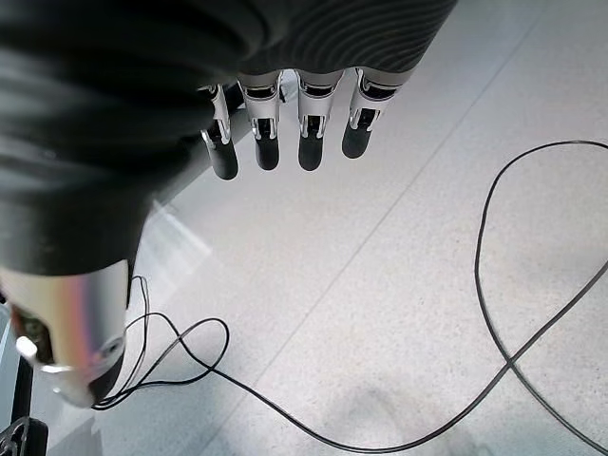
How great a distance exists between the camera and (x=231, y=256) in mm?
784

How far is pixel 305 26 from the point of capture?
66 millimetres

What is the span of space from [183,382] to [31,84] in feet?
2.17

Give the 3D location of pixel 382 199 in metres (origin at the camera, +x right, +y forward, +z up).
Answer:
(0.210, 0.667, 0.093)

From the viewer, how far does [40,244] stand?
5.5 centimetres

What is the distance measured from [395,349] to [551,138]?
0.51 meters

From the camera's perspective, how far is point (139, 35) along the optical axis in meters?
0.04

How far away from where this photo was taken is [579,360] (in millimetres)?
368

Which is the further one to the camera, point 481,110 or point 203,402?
point 481,110

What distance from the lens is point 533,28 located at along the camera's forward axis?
78.5 centimetres

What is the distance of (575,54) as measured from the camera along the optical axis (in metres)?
0.67

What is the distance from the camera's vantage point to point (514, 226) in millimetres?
510

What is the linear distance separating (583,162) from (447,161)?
0.723 ft

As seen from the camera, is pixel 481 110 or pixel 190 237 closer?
pixel 481 110

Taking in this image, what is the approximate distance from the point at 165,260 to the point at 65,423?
44.8cm

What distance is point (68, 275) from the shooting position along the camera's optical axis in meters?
0.06

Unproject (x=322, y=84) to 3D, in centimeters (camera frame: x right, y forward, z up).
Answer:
(1.4, 12.0, 6.3)

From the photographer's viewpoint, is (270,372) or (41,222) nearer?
(41,222)

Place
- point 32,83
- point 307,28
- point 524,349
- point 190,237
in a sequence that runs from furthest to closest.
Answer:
point 190,237
point 524,349
point 307,28
point 32,83

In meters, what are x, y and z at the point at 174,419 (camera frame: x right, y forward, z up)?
(-0.212, 0.556, -0.332)

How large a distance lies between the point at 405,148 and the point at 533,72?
33.8cm

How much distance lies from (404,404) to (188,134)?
0.48 meters

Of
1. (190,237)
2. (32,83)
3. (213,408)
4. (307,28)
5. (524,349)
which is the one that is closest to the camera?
(32,83)
